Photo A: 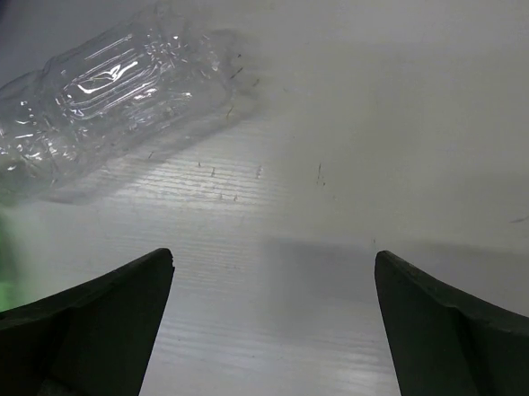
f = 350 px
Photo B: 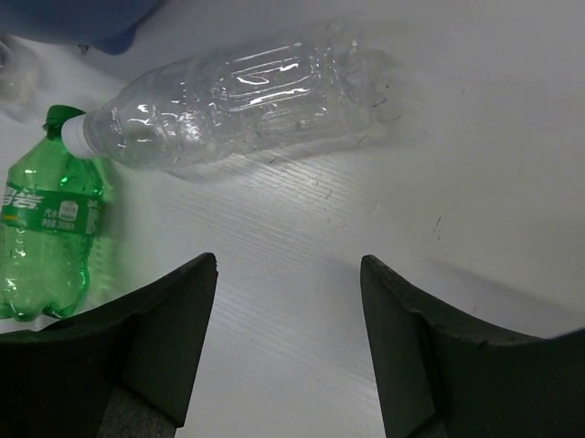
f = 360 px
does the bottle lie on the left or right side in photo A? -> left
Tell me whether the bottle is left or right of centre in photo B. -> left
